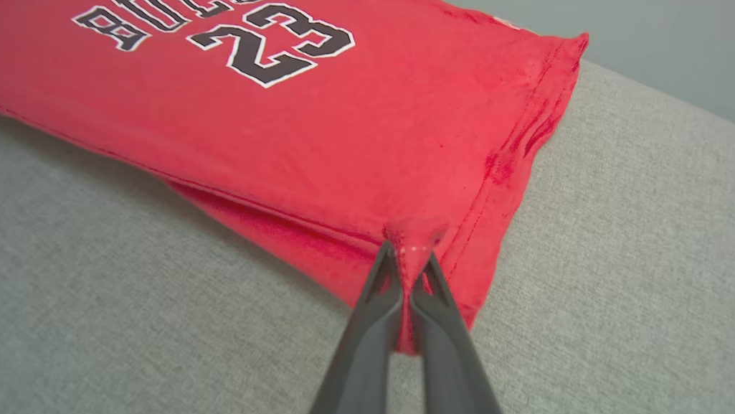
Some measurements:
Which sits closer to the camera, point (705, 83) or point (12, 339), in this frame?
Of the two, point (705, 83) and point (12, 339), the one nearest the camera is point (12, 339).

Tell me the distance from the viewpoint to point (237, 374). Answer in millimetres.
The camera is separated from point (237, 374) by 148 mm.

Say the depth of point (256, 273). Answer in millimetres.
Point (256, 273) lies at roughly 169 mm from the camera.

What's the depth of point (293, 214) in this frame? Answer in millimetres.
The camera is separated from point (293, 214) by 164 mm.

